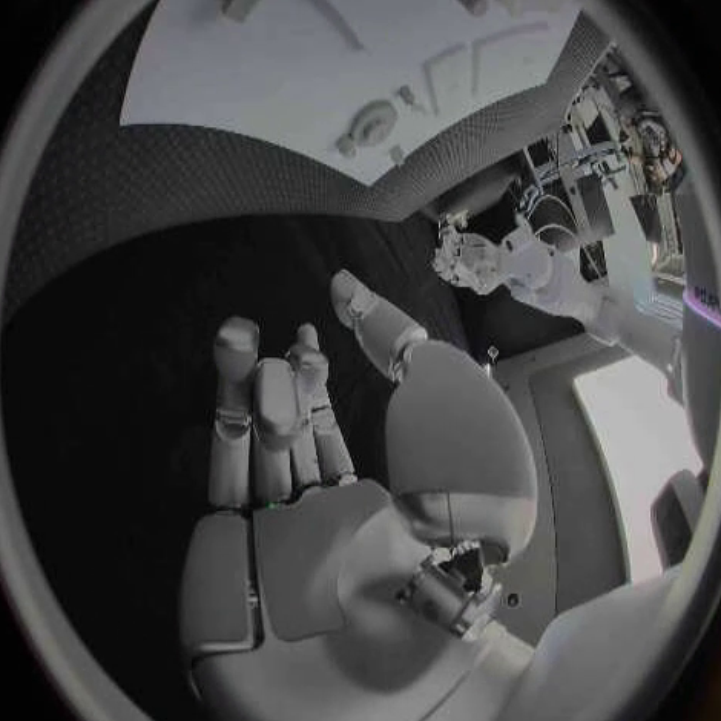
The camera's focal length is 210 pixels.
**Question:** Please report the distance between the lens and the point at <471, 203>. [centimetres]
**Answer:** About 118.1 centimetres.

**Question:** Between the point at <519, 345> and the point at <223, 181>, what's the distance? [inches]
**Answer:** About 142.7 inches.

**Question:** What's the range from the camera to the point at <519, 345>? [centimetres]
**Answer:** About 266.5 centimetres.

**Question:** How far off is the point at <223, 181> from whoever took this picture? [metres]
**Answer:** About 0.160 metres.

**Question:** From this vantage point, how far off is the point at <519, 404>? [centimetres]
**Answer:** About 218.4 centimetres.

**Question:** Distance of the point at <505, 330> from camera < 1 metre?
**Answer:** No.

